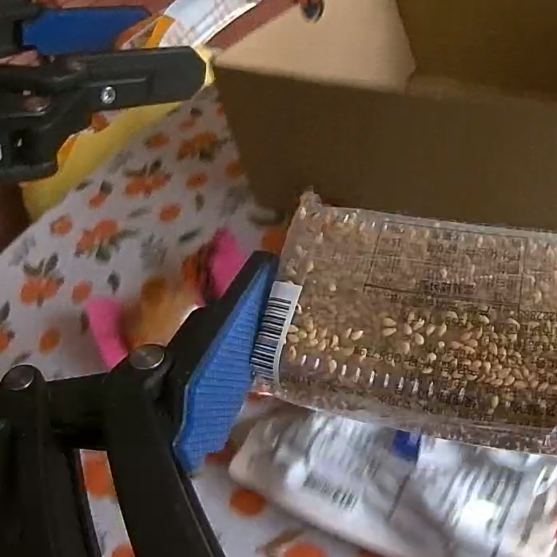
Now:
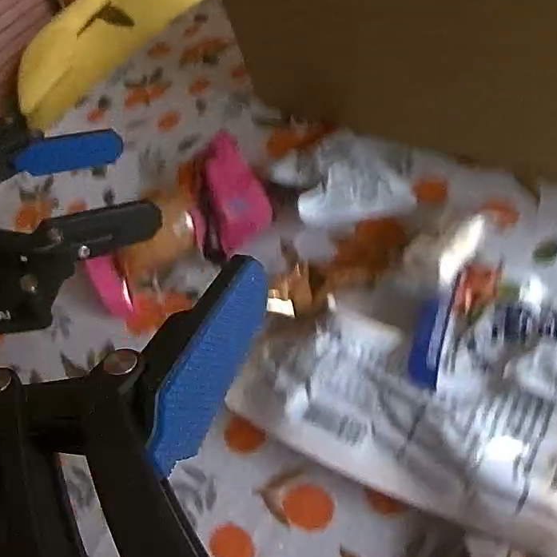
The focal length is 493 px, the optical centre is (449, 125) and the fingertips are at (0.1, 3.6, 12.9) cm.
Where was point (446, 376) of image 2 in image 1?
[427, 450]
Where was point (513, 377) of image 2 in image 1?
[486, 452]
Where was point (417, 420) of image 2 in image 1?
[402, 489]
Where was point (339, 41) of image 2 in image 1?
[332, 157]
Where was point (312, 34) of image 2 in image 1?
[307, 149]
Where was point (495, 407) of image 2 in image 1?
[470, 477]
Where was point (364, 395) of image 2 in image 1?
[356, 468]
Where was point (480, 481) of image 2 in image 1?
[457, 539]
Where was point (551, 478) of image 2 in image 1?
[519, 536]
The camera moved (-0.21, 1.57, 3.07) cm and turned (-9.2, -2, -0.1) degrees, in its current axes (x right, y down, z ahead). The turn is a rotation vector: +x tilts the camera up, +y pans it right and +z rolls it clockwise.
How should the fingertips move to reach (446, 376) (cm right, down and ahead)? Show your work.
In image 1: (427, 450)
Lens distortion: too large to triangulate
Depth ~ 17.4 cm
Right of the camera ~ -0.1 cm
Down from the camera ~ 9.7 cm
From the fingertips = (right, down, depth) - fingertips = (-0.1, 9.7, 17.4) - (0.1, 3.6, 12.9) = (-0.2, 6.1, 4.5) cm
If I closed now, would that point be between the fingertips? no
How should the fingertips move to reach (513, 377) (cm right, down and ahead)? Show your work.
In image 1: (486, 452)
Lens distortion: too large to triangulate
Depth ~ 16.9 cm
Right of the camera ~ 2.4 cm
Down from the camera ~ 9.6 cm
From the fingertips = (right, down, depth) - fingertips = (2.4, 9.6, 16.9) - (0.1, 3.6, 12.9) = (2.3, 6.0, 4.0) cm
If I closed now, would that point be between the fingertips? no
